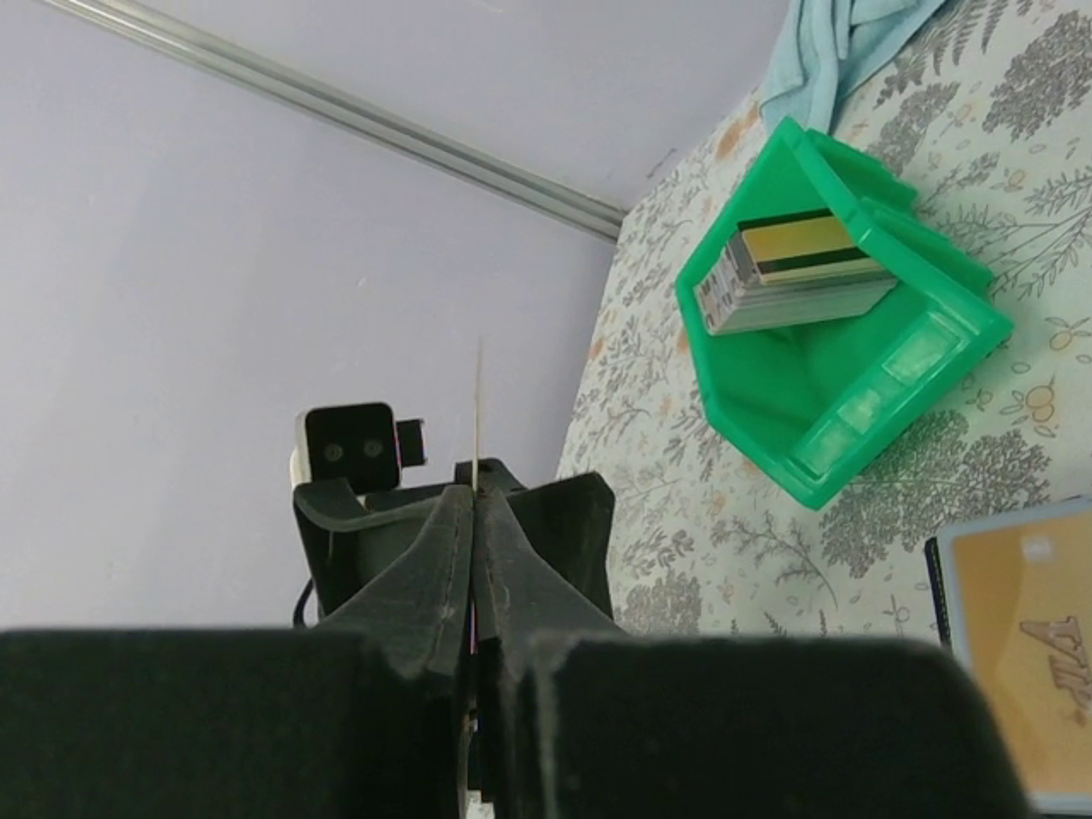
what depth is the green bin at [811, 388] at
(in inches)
17

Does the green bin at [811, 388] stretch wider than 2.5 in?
yes

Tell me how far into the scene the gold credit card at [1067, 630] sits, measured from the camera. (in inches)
9

